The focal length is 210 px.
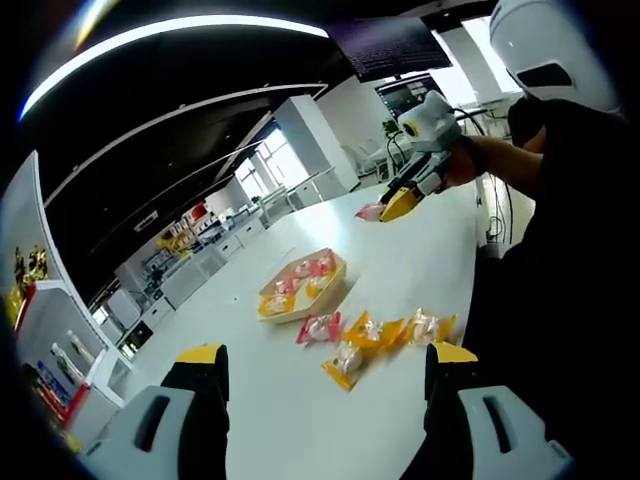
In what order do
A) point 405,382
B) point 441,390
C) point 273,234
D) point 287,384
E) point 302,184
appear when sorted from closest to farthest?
point 441,390 → point 405,382 → point 287,384 → point 273,234 → point 302,184

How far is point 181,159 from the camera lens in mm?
3448

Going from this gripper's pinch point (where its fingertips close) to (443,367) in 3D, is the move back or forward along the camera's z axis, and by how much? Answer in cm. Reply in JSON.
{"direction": "back", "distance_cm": 5.2}

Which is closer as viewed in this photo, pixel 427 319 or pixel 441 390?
pixel 441 390

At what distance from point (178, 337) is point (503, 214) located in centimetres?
223.4

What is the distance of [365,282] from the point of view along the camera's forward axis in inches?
14.11

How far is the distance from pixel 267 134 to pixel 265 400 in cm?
594.1

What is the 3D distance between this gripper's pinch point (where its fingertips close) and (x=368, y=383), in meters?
0.13

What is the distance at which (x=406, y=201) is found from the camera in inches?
10.10

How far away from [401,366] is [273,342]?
229mm

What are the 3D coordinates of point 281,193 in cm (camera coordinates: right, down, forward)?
(-66.9, -72.8, 298.9)

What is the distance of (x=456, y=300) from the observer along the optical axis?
221mm

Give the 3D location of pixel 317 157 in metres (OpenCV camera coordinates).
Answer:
(-0.204, -1.797, 4.180)

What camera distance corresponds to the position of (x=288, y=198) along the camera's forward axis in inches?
118.82

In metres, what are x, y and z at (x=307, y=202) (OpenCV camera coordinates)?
(-0.327, -0.674, 3.450)

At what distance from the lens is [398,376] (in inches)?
7.11

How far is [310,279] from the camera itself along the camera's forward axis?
0.45 metres

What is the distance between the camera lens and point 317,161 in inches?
167.21

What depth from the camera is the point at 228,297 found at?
0.64m

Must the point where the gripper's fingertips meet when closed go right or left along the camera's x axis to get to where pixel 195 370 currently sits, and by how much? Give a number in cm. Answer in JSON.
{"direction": "left", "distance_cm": 5.6}

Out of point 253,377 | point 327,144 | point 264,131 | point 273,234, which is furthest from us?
point 264,131

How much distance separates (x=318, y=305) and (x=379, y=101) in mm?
4731

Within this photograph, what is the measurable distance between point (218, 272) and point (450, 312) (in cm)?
114.3

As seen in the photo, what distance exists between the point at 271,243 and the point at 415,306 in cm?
79.6

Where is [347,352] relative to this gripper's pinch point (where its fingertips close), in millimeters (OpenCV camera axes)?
(25, 73, 92)

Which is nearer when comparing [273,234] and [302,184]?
[273,234]

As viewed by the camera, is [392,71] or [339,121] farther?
[339,121]
